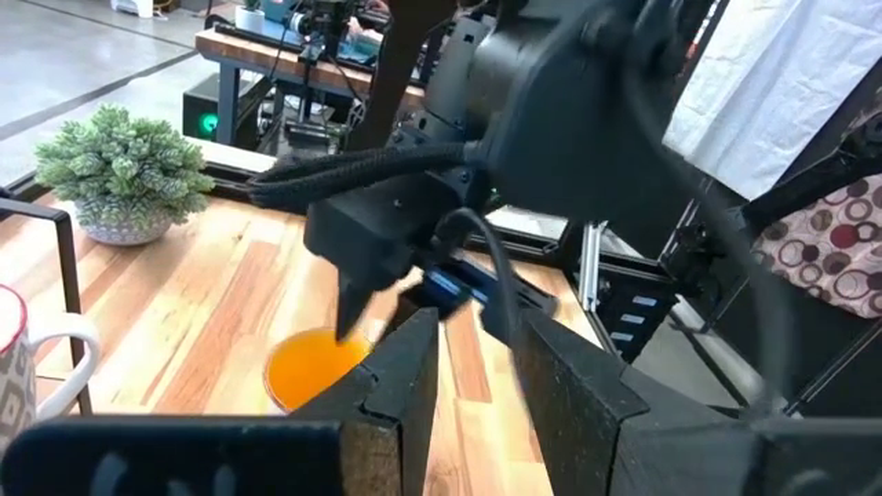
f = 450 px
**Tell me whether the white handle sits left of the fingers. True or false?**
True.

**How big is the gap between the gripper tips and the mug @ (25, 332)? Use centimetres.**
24.1 cm.

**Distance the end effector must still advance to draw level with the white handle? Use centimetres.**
10.9 cm.

